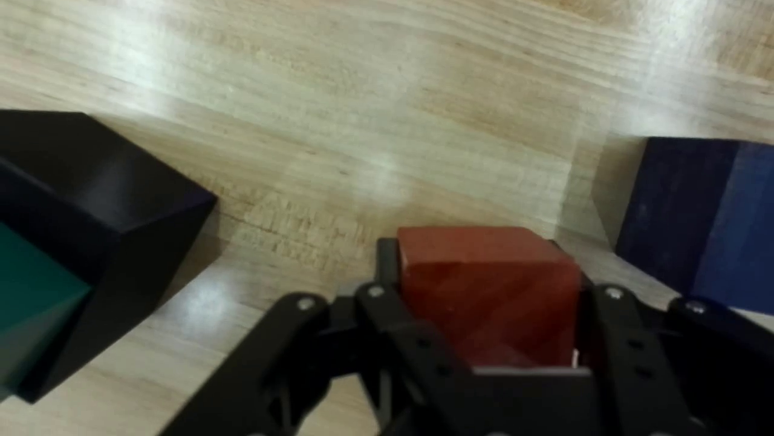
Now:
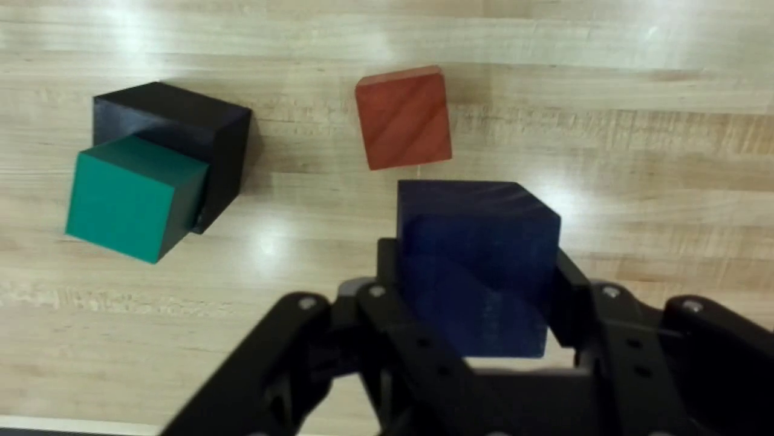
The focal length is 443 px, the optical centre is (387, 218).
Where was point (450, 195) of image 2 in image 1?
moved
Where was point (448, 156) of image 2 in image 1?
hidden
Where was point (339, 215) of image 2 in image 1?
hidden
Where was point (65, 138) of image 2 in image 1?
out of view
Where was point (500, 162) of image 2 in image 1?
hidden
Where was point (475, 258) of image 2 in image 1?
moved
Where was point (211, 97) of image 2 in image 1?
[161, 161]
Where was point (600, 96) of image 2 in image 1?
hidden
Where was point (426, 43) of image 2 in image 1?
[512, 183]
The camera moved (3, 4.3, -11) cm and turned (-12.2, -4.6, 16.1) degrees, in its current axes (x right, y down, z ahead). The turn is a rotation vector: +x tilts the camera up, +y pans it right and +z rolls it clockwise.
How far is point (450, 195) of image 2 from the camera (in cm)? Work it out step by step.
In image 1: it moved, so can't triangulate
Depth ≈ 16.5 cm
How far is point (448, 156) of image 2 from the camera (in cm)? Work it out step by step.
In image 1: hidden, so can't triangulate
Depth ≈ 25.4 cm
